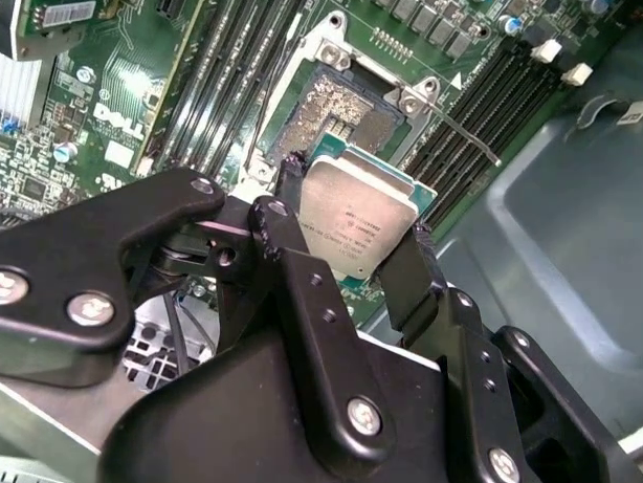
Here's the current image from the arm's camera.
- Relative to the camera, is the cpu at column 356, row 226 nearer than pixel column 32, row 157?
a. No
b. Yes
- b
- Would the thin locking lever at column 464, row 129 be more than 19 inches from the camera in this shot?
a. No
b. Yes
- a
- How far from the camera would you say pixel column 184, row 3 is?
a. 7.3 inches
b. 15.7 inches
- a
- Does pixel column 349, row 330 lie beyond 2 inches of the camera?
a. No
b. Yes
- b
